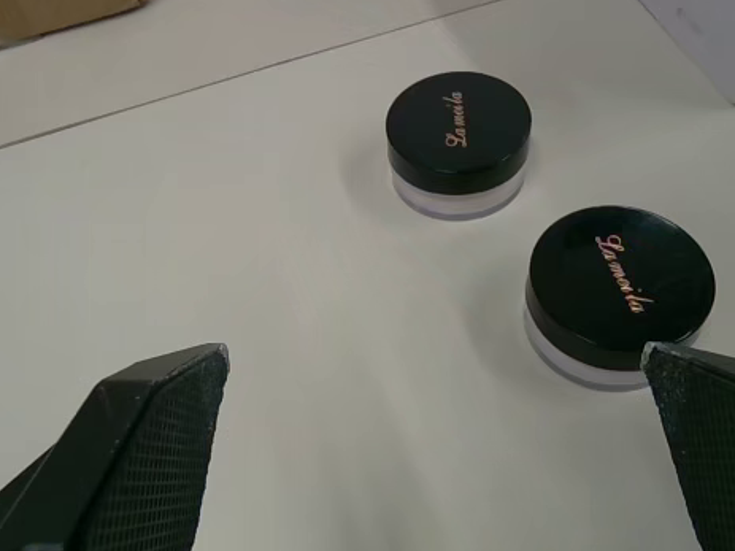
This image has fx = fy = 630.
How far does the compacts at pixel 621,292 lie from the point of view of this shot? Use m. 0.176
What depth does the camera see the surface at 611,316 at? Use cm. 17.3
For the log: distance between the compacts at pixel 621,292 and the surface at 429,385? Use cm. 6.4
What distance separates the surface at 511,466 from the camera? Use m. 0.176
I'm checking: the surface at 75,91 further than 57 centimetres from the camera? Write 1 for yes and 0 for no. 0
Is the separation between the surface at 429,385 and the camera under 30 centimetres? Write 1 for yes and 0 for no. 1
